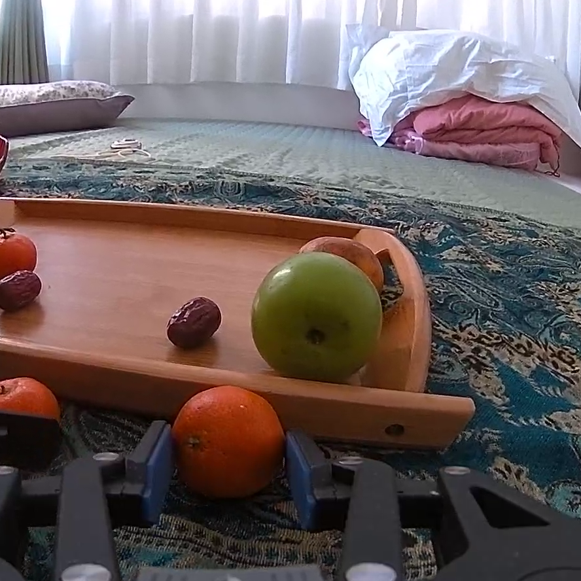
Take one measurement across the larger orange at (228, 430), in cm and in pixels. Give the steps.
Physical span ≈ 3.4 cm
Edges: (228, 386), (228, 498)
Span in the image = 498 − 386 = 112 px
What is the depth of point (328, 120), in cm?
163.2
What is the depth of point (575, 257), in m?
0.468
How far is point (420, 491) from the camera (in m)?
0.087
